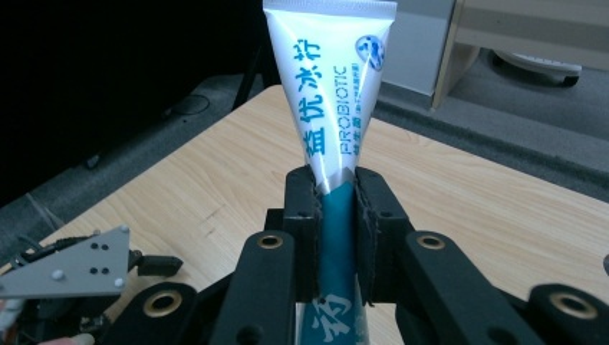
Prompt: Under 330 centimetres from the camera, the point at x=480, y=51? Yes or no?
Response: yes

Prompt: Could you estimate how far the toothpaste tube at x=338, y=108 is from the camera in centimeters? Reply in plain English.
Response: Measured from the camera, the toothpaste tube at x=338, y=108 is 9.2 centimetres away.

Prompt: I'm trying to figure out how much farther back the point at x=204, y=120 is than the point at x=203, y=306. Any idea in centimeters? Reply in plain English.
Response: The distance from the camera to the point at x=204, y=120 exceeds that to the point at x=203, y=306 by 158.7 centimetres.

